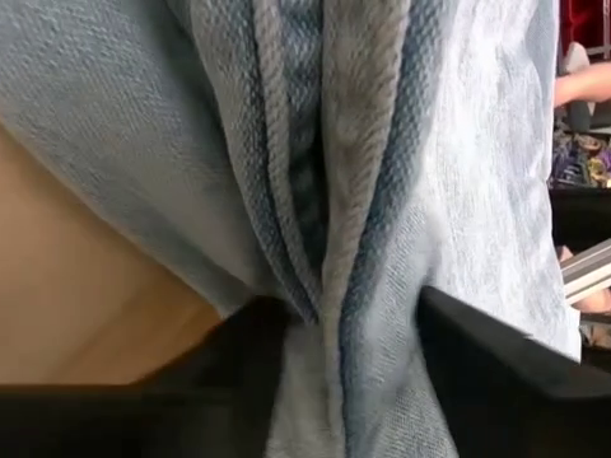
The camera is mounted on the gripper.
Q1. What distance is the surface at [264, 129] from the camera at? Give it in millimetres.
A1. 71 millimetres from the camera.

Q2. What distance is the surface at [421, 111] from the camera at? Give it in millimetres.
A2. 69 millimetres from the camera.

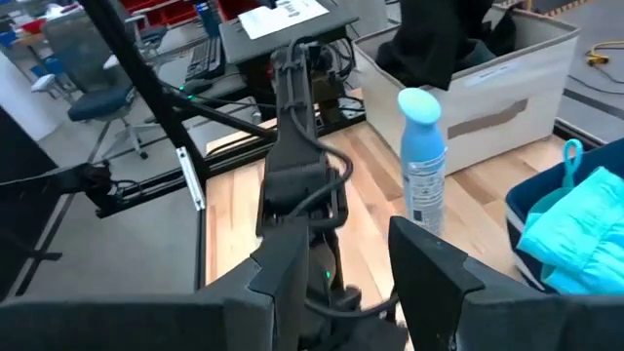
Q3. What distance is the surface at [513, 87] from the camera at? Give it in millimetres.
A3. 511 millimetres from the camera.

Q4. What distance is the surface at [127, 36] from the camera at? Give it in millimetres.
A4. 580 millimetres from the camera.

